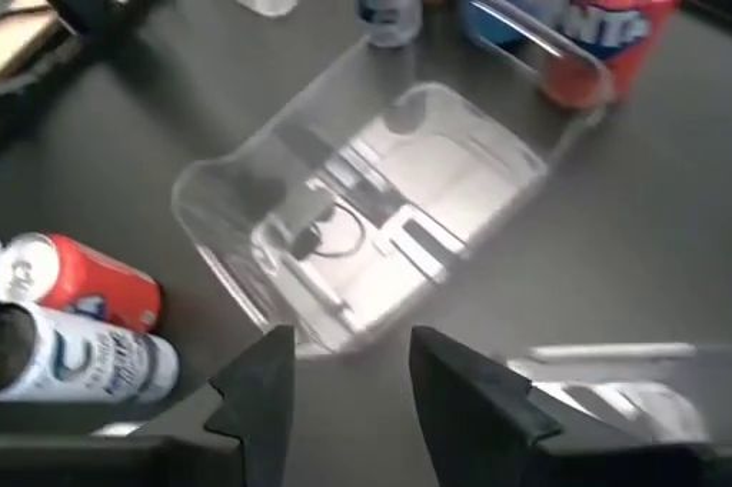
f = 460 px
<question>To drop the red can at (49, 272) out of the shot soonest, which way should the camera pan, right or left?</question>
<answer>right</answer>
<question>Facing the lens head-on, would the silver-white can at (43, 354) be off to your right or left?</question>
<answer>right</answer>
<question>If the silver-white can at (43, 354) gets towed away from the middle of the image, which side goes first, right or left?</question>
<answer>left</answer>
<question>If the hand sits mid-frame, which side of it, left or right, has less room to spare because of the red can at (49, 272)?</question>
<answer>left</answer>
